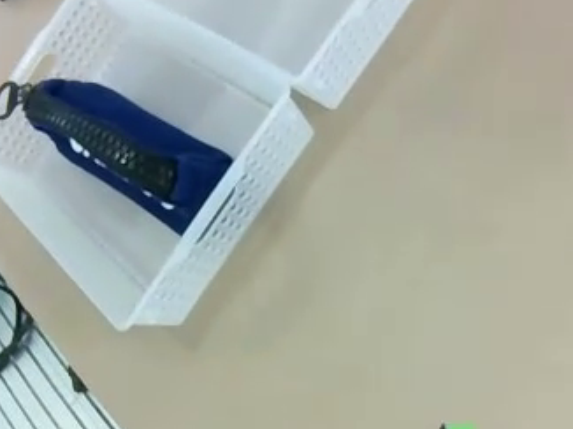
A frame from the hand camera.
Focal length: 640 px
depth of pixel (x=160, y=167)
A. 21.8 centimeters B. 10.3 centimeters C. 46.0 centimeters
C
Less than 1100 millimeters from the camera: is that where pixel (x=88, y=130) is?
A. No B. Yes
B
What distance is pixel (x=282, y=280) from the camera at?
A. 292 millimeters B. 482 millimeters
B
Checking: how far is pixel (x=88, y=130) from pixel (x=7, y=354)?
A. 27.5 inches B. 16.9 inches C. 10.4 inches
B
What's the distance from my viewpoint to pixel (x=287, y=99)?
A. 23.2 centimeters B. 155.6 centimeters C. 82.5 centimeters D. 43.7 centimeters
D
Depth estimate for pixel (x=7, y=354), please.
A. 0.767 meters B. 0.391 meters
A
